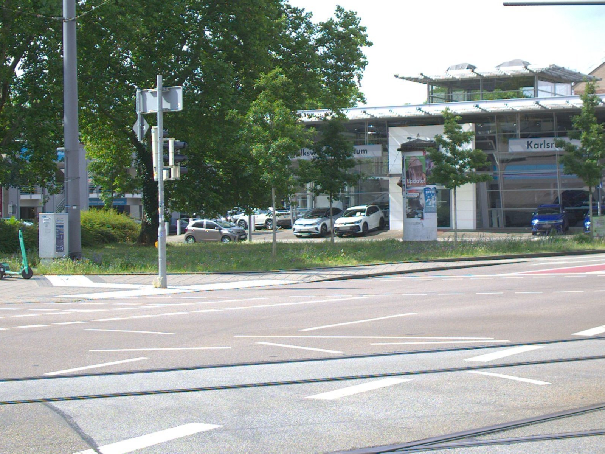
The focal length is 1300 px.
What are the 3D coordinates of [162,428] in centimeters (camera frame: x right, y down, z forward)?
(-97, 138, 896)

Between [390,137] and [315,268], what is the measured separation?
46964mm

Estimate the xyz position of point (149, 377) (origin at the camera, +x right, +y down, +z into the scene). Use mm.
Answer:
(-1403, 1373, 11903)

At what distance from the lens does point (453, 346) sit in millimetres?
14237

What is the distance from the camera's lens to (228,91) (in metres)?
49.0

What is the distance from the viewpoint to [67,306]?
2240 cm

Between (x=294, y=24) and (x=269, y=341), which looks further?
(x=294, y=24)

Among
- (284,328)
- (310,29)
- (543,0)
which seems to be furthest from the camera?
(310,29)

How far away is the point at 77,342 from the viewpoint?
14.9 m

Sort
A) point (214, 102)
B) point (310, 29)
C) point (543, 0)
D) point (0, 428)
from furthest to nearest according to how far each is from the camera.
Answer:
1. point (310, 29)
2. point (214, 102)
3. point (543, 0)
4. point (0, 428)

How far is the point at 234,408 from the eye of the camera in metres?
9.83

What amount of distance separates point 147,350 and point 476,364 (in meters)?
3.63

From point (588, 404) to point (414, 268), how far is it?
2366 cm

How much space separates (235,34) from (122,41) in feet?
15.7

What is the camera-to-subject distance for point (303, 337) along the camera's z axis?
15254mm

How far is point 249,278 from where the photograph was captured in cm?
3072

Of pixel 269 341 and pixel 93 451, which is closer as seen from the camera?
pixel 93 451

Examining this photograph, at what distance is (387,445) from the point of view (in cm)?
836

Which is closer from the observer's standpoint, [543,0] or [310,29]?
[543,0]

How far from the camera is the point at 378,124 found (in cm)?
7905

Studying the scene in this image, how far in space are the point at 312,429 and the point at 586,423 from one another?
194 cm

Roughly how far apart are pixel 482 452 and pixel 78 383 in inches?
185

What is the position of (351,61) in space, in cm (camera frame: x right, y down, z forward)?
(205, -690, 5435)
